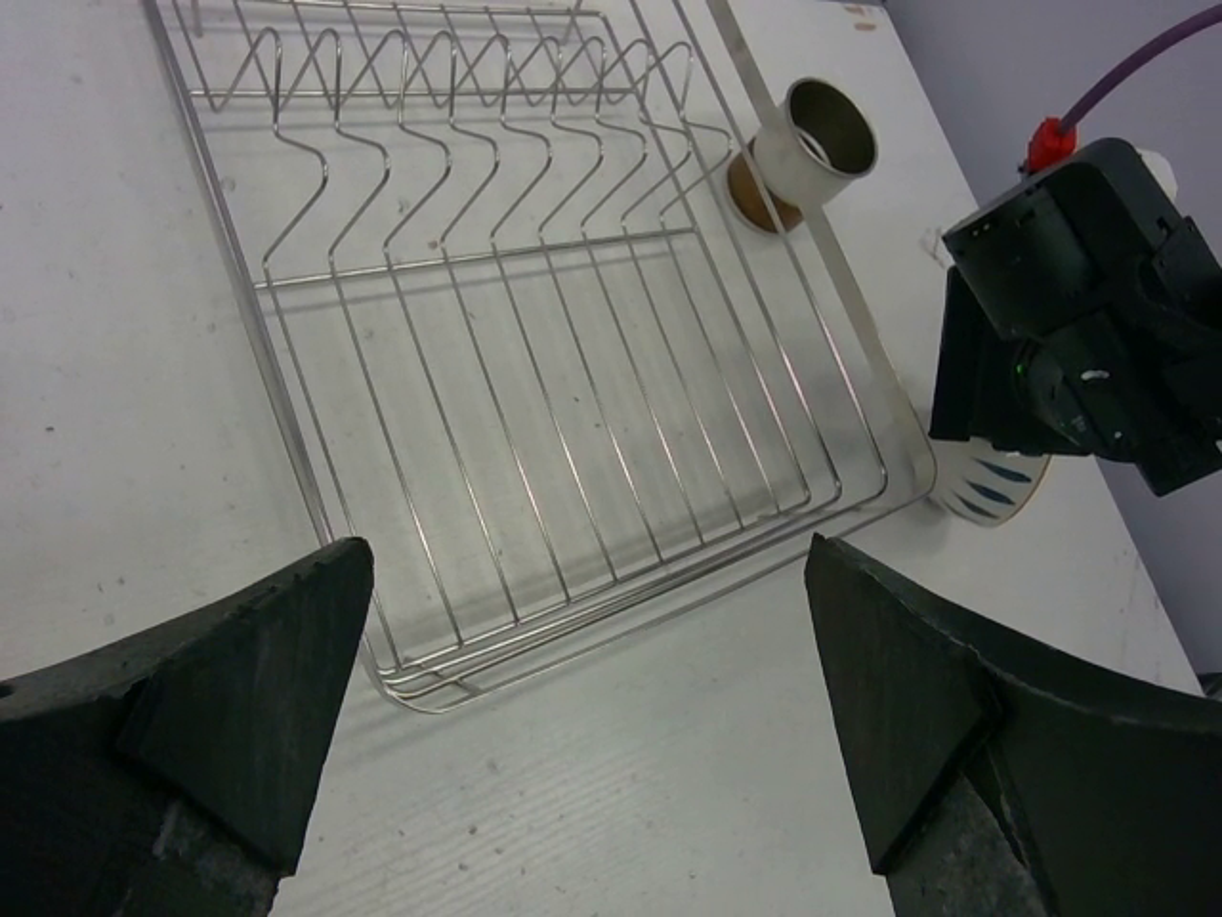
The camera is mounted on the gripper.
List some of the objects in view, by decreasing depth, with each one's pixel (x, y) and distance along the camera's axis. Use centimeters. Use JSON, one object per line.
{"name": "white and brown cup", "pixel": [818, 142], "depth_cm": 54.3}
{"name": "metal wire dish rack", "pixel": [514, 329], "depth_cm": 43.6}

